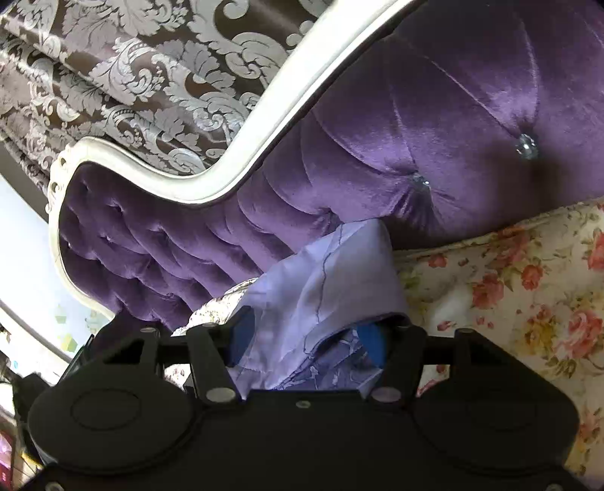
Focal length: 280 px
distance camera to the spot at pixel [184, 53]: 20.7 cm.
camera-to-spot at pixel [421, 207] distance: 19.5 cm.
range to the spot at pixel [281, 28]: 17.6 cm.
